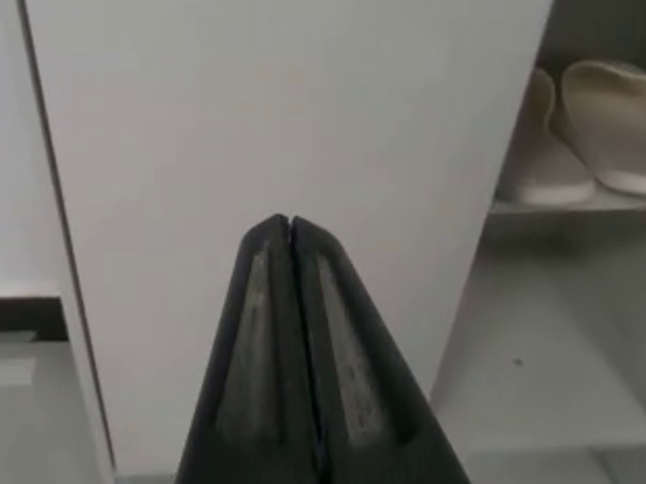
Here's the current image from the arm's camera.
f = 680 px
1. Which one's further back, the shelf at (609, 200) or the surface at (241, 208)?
The shelf at (609, 200)
